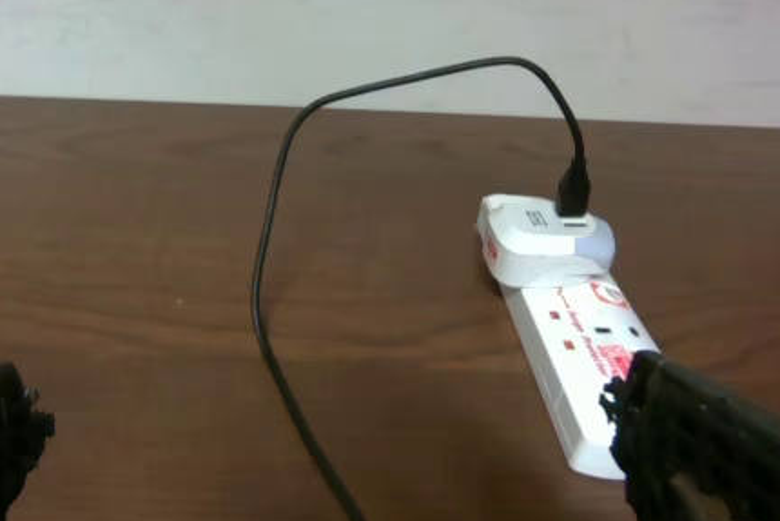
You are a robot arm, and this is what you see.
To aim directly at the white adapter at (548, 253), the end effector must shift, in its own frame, down.
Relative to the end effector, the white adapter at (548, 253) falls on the right.
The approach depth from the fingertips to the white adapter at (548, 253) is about 21.3 cm.
